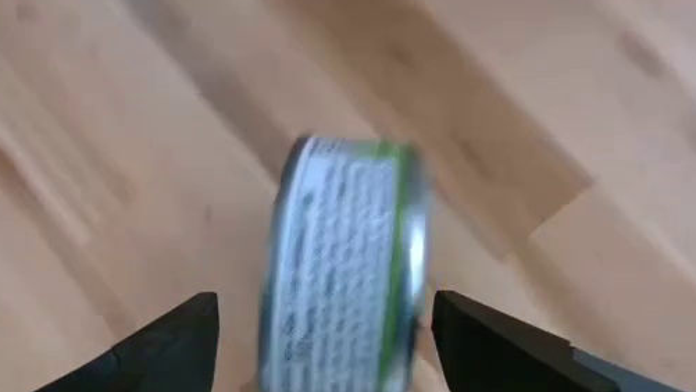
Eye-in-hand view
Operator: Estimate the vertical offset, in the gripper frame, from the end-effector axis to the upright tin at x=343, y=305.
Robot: 0.3 inches up
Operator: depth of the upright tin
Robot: 3.7 inches
